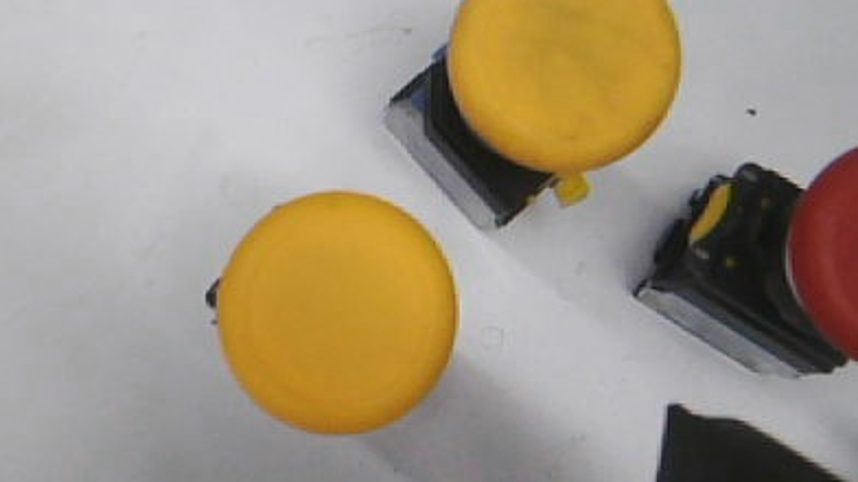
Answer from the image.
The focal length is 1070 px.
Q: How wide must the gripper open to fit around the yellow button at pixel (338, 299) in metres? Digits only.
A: 0.038
